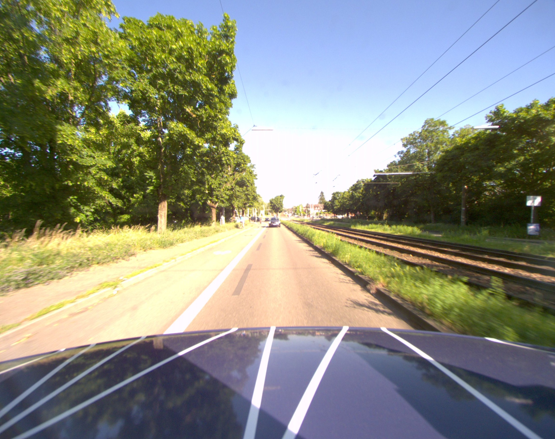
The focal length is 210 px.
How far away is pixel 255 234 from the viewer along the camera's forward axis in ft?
67.9

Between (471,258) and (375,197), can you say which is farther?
(375,197)

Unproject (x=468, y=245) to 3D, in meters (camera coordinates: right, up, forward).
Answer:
(9.62, -1.32, 11.09)

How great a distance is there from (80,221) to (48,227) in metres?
1.33

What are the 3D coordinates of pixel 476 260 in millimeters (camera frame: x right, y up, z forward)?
(7221, -1499, 7975)

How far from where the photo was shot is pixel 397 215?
44.4 m

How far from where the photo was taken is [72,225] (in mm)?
9991

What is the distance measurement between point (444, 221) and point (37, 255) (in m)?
39.8

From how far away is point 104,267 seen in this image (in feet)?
21.5

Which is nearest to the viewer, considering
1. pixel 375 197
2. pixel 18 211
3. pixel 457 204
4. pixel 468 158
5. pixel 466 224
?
pixel 18 211

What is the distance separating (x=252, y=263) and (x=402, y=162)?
114ft

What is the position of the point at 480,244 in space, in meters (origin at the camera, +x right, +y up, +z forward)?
(10.12, -1.25, 10.95)

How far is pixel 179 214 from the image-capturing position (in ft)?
93.0

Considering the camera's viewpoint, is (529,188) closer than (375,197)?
Yes

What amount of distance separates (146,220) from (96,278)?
18.4 metres

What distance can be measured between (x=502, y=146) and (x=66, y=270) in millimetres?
28259

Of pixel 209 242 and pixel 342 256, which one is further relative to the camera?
pixel 209 242

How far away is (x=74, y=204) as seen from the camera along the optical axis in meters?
10.2

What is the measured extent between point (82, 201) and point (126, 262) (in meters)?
7.32

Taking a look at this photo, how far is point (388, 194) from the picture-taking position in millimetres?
40354

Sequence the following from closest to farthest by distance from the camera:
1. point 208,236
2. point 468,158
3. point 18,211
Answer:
point 18,211
point 208,236
point 468,158

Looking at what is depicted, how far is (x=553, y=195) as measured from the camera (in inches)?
769

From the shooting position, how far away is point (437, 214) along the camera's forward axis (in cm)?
3488
